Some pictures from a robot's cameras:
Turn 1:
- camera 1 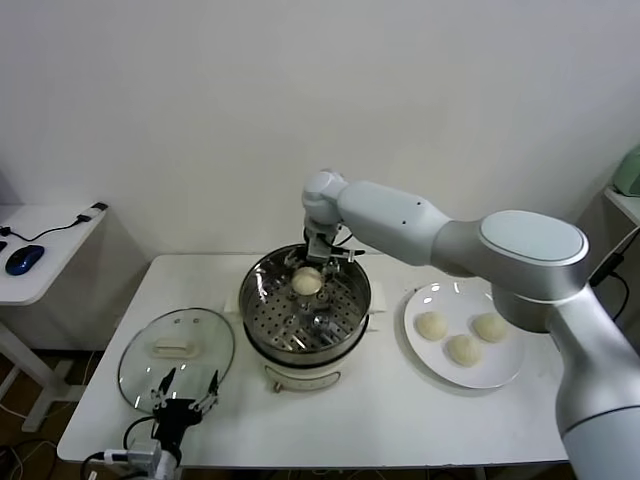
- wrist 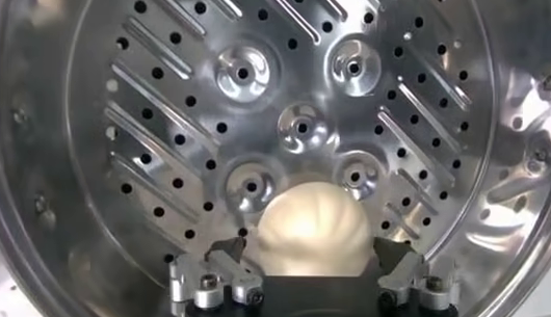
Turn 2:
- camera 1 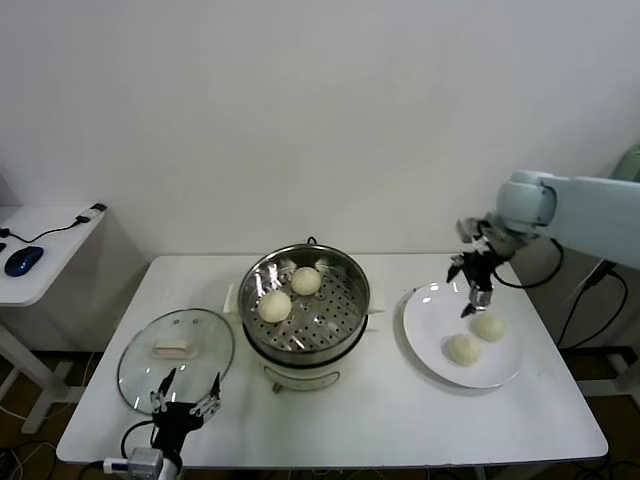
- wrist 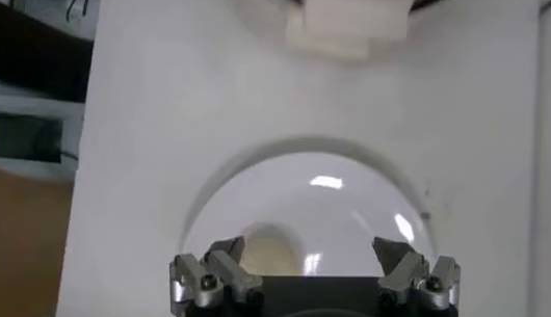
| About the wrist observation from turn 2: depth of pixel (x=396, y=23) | 29.4 cm |
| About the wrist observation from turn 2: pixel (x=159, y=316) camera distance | 41.0 cm |
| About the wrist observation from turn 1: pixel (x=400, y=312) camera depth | 13.8 cm |
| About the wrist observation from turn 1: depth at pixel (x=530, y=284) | 18.9 cm |
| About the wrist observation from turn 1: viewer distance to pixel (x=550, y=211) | 18.9 cm |
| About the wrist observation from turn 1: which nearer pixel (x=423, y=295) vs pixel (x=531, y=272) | Pixel (x=423, y=295) |
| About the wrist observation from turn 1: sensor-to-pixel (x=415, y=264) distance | 16.4 cm |
